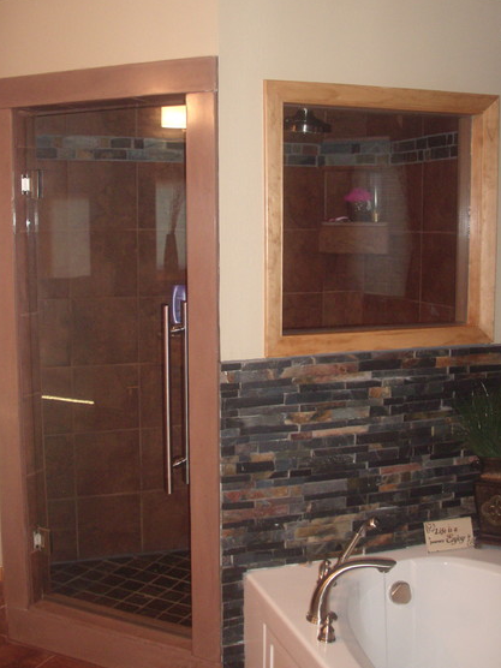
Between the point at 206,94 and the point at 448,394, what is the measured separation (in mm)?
1342

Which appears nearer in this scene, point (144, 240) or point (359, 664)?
point (359, 664)

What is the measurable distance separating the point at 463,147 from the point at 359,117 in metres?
0.41

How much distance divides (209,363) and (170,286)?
1.78 ft

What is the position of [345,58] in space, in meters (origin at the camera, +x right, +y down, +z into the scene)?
(0.31, -0.90, 2.62)

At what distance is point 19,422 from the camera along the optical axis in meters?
2.94

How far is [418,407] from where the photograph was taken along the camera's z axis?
2.85 meters

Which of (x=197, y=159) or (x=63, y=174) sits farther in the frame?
(x=63, y=174)

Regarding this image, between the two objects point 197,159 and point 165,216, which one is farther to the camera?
point 165,216

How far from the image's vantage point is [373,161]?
9.25 feet

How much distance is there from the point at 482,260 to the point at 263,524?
1219mm

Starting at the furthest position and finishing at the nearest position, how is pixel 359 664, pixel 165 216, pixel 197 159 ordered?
pixel 165 216 > pixel 197 159 > pixel 359 664

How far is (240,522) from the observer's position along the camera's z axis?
8.76 ft

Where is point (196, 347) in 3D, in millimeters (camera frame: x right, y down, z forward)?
(-176, 45, 2613)

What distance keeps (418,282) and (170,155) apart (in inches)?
39.9

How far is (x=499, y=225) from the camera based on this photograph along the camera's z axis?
2883mm

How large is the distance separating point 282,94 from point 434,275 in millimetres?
861

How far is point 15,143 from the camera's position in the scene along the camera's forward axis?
2849 mm

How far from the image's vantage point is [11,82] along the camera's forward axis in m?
2.77

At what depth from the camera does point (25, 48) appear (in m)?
2.75

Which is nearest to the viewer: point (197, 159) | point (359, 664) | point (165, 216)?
point (359, 664)

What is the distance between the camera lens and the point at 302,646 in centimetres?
221

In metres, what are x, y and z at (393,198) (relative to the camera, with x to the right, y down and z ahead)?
(0.51, -0.48, 2.85)
